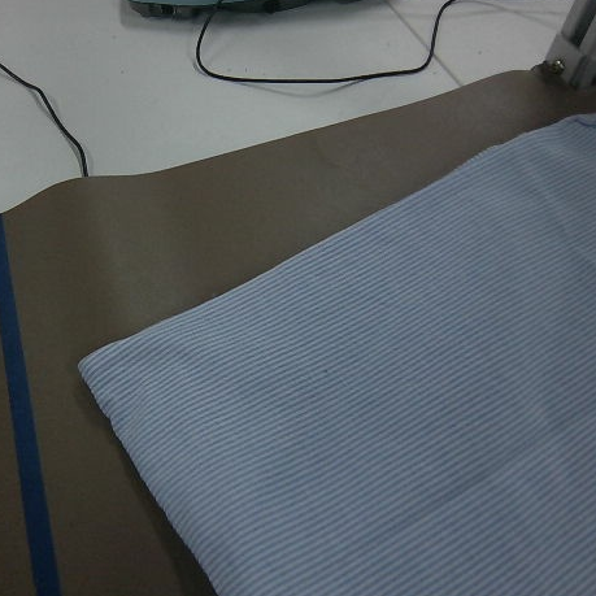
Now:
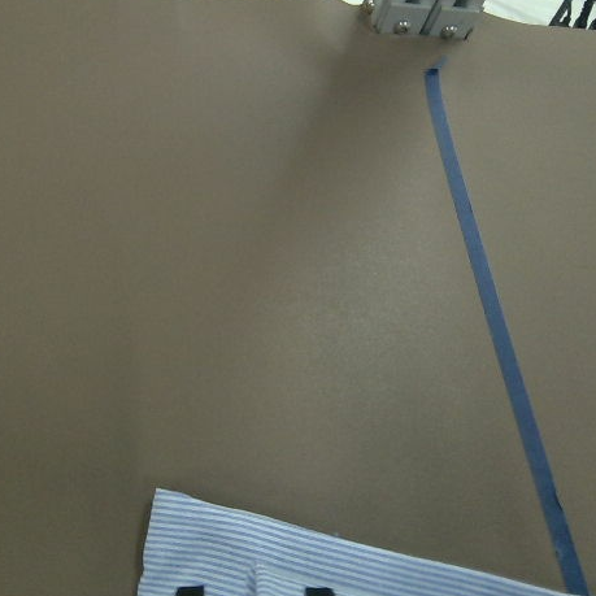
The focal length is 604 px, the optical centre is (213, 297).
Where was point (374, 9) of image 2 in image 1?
[565, 68]
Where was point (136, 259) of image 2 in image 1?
[504, 397]
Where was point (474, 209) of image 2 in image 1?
out of view
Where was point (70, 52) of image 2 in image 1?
[305, 204]
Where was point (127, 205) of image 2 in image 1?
[458, 343]
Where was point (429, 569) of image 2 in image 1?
out of view
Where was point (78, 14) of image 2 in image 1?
[289, 165]
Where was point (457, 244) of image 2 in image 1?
out of view
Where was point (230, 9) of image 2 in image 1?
[422, 111]
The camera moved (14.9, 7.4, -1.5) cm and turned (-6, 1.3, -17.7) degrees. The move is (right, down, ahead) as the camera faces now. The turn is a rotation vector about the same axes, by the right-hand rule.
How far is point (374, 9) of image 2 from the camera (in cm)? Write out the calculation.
In image 1: (565, 68)
Lens distortion: small
Corrected for the turn = (565, 68) rotated by (6, -1.3, 17.7) degrees = (623, 118)
Disparity in x = 623 - 374 = 249 px
Pixels from centre = 623 - 213 = 410 px
Depth = (focal length * move right - pixels from centre * move ahead) / disparity = (604 * 14.9 - 410 * (-1.5)) / 249 = (8999.6 - (-615)) / 249 = 9614.6 / 249 = 38.6 cm
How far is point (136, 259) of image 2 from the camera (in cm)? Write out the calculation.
In image 1: (504, 397)
Lens distortion: small
Corrected for the turn = (504, 397) rotated by (6, -1.3, 17.7) degrees = (449, 412)
Disparity in x = 449 - 136 = 313 px
Pixels from centre = 449 - 213 = 236 px
Depth = (focal length * move right - pixels from centre * move ahead) / disparity = (604 * 14.9 - 236 * (-1.5)) / 313 = (8999.6 - (-354)) / 313 = 9353.6 / 313 = 29.9 cm
